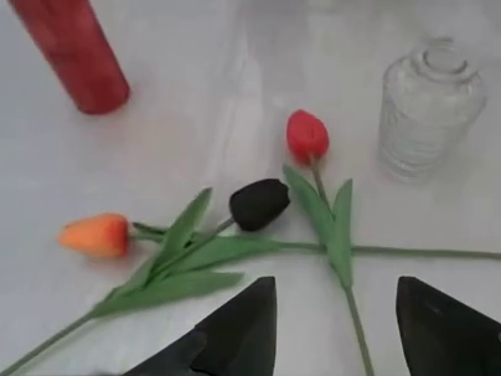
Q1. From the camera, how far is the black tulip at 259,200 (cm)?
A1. I'd say 28.4 cm.

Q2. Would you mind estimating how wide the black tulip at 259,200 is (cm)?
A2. Around 4.3 cm across.

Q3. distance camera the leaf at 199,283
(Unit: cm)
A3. About 27.3 cm.

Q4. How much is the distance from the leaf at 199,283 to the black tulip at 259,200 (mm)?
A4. The distance is about 71 mm.

